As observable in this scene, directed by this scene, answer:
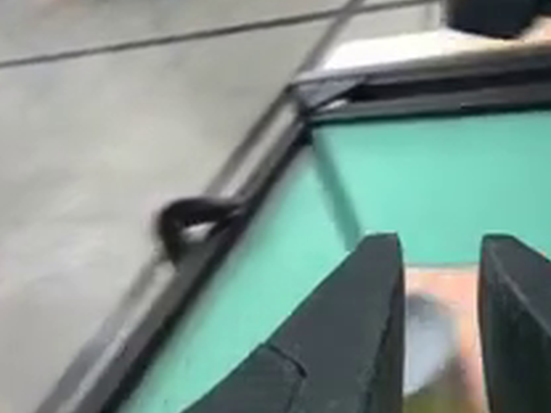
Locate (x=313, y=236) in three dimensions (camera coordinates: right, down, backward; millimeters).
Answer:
(31, 21, -645)

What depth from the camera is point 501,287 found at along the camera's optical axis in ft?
0.295

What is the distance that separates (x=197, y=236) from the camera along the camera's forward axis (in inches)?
27.46

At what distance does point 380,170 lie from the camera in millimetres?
681

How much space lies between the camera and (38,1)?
5.118 meters

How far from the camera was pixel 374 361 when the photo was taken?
7.3 cm

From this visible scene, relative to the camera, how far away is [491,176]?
24.33 inches

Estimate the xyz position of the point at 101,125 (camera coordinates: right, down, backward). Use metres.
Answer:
(-0.643, -0.314, -3.312)

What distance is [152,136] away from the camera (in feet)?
10.145

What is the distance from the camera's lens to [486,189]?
23.95 inches

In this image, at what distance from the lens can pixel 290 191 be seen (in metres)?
0.711

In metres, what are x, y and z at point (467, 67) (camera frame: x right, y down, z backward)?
(0.172, -0.124, -0.743)
